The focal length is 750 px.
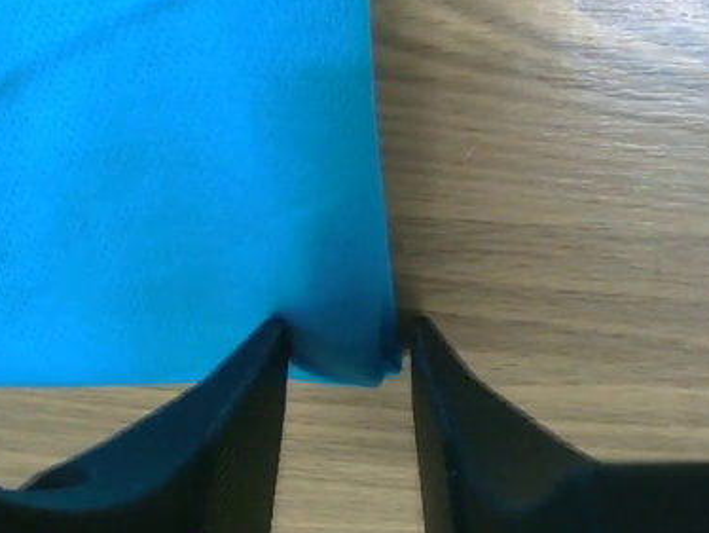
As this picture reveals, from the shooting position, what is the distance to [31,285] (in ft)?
0.469

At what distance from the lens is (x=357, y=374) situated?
15.1 cm

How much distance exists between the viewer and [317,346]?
146 millimetres

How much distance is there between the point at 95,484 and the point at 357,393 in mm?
94

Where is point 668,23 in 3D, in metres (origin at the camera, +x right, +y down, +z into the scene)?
(0.047, -0.037, 0.109)

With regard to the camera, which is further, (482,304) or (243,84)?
(482,304)

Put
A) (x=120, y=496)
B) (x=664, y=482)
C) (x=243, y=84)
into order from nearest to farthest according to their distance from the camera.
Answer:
1. (x=664, y=482)
2. (x=120, y=496)
3. (x=243, y=84)

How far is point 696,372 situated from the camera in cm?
15.0

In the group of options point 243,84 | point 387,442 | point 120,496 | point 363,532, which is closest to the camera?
point 120,496

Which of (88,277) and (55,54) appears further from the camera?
(88,277)

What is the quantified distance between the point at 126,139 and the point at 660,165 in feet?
0.293

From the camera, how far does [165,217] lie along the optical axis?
0.431 ft

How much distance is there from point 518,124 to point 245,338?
66 millimetres

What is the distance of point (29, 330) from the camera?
0.149 metres

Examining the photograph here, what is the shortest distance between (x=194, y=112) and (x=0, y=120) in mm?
33

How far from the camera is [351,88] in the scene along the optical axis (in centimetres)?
11.5

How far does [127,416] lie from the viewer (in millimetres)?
178

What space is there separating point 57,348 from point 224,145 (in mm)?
61

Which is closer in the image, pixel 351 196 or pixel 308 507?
pixel 351 196

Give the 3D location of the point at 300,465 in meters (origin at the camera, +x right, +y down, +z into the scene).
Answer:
(-0.013, 0.048, 0.182)

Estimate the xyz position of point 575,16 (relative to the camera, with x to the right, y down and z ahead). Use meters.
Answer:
(0.033, -0.038, 0.110)

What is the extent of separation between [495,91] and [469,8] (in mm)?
14

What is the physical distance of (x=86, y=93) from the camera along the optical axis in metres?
0.119
